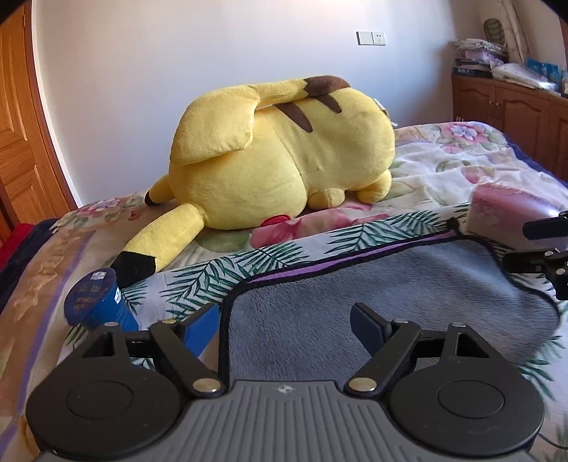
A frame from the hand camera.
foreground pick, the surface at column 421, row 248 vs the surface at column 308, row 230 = surface at column 421, row 248
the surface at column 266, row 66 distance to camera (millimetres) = 1093
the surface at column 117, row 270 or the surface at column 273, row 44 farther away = surface at column 273, row 44
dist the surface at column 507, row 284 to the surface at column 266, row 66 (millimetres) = 1337
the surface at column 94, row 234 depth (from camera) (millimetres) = 444
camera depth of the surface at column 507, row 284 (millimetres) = 188
